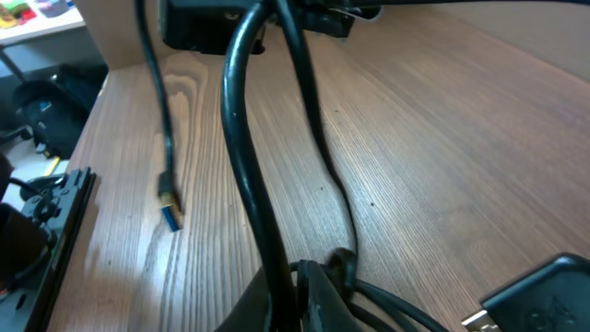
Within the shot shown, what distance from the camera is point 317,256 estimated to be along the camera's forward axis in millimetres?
302

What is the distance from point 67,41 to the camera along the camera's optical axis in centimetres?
174.2

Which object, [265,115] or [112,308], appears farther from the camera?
[265,115]

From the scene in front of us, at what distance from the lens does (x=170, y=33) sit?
0.490 ft

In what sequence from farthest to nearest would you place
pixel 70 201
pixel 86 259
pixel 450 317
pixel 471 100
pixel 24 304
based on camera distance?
1. pixel 471 100
2. pixel 70 201
3. pixel 86 259
4. pixel 24 304
5. pixel 450 317

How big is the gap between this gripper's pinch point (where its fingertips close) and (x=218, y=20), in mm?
129

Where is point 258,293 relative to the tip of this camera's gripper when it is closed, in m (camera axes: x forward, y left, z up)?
(-0.025, 0.008, 0.005)

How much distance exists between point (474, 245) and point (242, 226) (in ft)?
0.784

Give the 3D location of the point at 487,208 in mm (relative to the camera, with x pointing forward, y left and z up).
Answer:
(311, -205, -46)

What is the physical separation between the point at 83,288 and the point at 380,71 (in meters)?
0.534

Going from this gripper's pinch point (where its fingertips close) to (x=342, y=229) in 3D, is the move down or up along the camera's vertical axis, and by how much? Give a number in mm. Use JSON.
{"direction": "down", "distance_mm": 34}

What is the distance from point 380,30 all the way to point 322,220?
51.0cm

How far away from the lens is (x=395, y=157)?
1.256 feet

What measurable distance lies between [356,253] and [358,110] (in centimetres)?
24.3

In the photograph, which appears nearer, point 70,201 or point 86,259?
point 86,259

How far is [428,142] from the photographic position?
1.290ft

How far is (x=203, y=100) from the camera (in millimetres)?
557

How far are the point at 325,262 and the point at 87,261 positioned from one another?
0.274 m

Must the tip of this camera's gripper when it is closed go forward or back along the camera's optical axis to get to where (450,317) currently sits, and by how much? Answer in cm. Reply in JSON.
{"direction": "forward", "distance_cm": 15.2}

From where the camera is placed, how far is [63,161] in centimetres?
180.2

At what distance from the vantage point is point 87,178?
16.71 inches

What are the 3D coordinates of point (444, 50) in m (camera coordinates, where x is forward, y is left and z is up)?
(0.556, -0.287, 0.216)

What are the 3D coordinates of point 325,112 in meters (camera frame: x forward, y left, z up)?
(0.472, -0.053, 0.084)

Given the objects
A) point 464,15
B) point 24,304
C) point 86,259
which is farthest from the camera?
point 464,15

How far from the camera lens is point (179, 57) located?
718 mm

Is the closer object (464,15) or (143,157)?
(143,157)

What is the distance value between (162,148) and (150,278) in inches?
8.76
